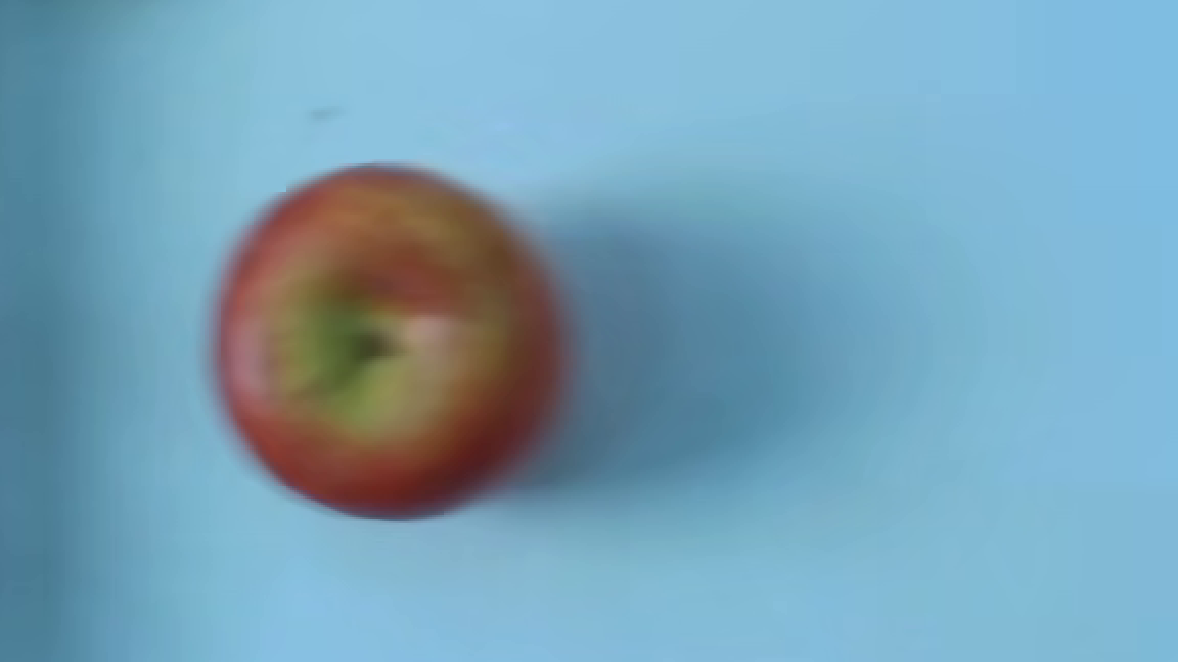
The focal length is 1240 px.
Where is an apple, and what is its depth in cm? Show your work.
Location: (391, 350)
Opposite edges: (389, 166), (389, 517)
Size in pixels = 517 - 166 = 351 px
Actual size ≈ 8.0 cm
Distance = focal length · actual size / size in pixels = 1240 · 8.0 / 351 = 28.3 cm
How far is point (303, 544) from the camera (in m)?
0.343
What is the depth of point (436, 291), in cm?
27.0
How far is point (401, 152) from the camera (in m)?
0.341
